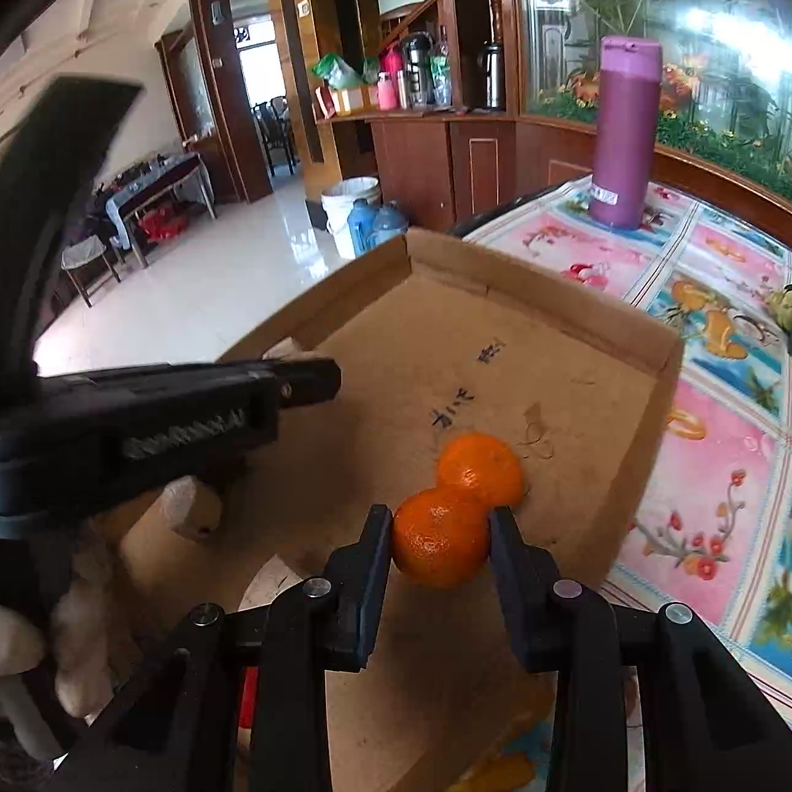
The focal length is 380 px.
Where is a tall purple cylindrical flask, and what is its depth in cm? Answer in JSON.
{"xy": [631, 169], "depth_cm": 27.8}
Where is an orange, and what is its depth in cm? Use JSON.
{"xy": [440, 541], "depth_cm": 10.6}
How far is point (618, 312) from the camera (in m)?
0.190
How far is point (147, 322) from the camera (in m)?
1.743
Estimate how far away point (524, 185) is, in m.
1.194
